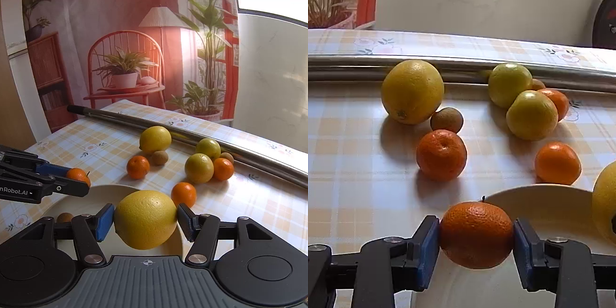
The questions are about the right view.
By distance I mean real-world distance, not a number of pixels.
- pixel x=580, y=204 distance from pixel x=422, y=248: 7 inches
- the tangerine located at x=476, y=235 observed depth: 6 inches
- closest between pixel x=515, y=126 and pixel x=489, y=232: Pixel x=489, y=232
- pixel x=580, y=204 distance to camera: 10 inches
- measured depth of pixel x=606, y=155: 13 inches
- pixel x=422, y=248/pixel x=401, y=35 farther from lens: Pixel x=401, y=35
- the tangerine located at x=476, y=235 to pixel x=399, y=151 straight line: 6 inches
